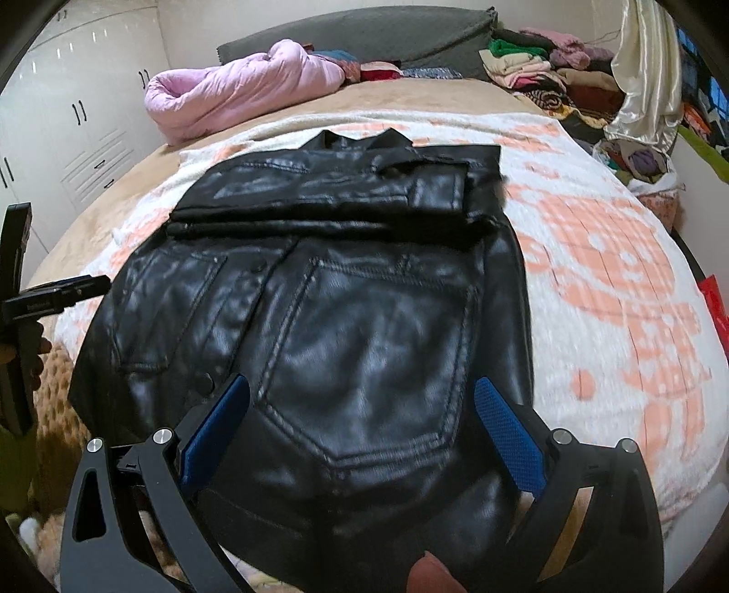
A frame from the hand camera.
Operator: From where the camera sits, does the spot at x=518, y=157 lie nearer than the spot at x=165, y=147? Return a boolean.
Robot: True
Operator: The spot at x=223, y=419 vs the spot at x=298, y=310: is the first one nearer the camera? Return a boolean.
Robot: True
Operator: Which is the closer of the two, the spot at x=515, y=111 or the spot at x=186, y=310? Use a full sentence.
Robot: Between the spot at x=515, y=111 and the spot at x=186, y=310, the one that comes first in depth is the spot at x=186, y=310.
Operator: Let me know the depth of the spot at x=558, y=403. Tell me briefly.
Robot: The spot at x=558, y=403 sits 137 mm from the camera.
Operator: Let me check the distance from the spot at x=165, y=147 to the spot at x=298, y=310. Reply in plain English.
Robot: Straight-line distance, the spot at x=165, y=147 to the spot at x=298, y=310: 1578 mm.
